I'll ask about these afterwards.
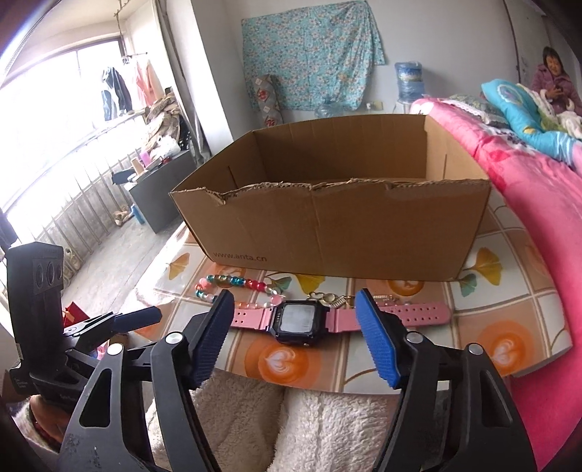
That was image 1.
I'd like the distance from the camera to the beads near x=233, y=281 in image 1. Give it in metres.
Approximately 0.229 m
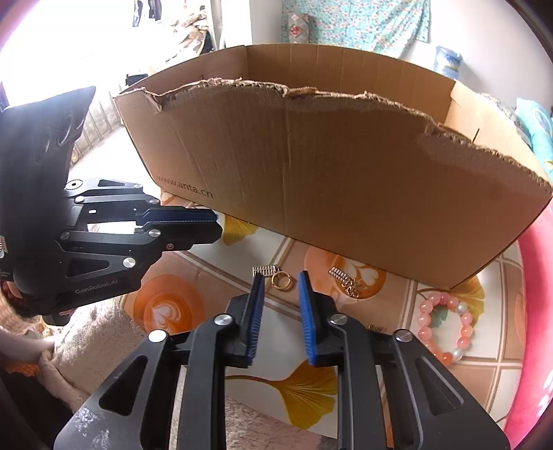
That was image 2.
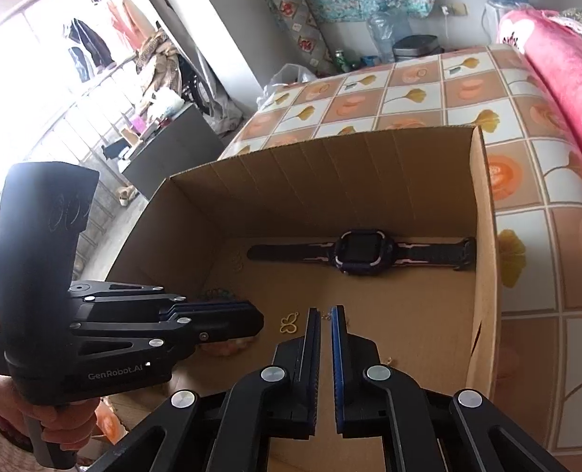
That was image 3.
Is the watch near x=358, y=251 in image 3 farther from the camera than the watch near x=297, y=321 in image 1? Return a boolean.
True
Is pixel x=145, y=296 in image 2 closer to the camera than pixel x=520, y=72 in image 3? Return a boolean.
True
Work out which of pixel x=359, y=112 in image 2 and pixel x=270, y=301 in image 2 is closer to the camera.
Pixel x=359, y=112 in image 2
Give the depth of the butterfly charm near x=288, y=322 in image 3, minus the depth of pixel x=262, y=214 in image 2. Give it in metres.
0.089 m
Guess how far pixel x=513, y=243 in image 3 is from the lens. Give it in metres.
Approximately 0.183 m
